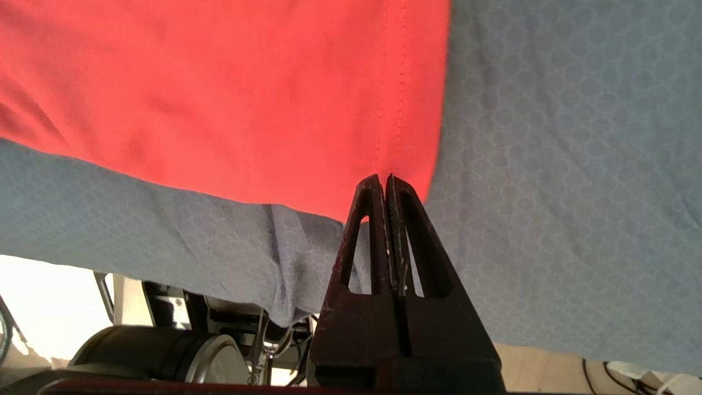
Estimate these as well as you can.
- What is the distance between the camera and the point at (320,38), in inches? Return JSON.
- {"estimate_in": 5.0}
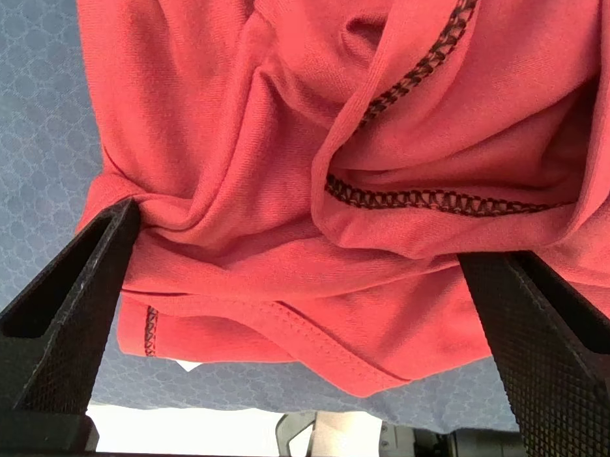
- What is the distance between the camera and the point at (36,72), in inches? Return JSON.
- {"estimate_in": 5.0}
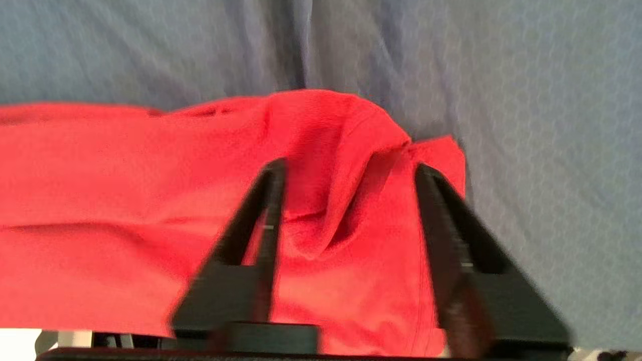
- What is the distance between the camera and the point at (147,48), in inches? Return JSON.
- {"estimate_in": 6.7}
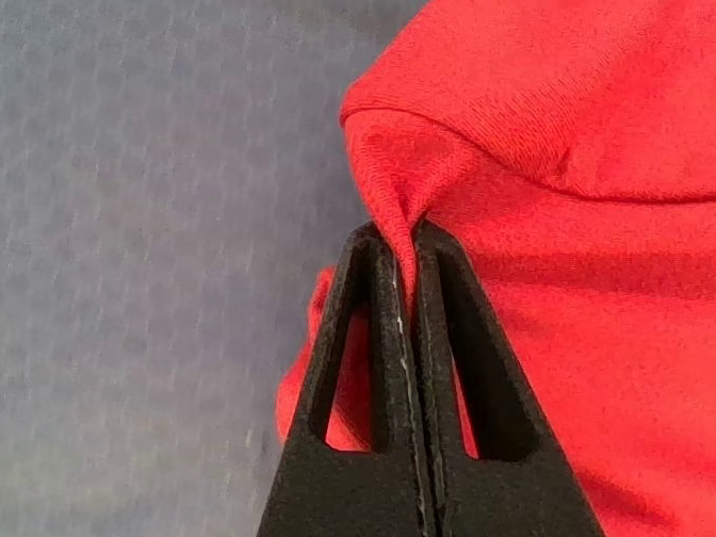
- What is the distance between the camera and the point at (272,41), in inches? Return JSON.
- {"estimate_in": 6.9}
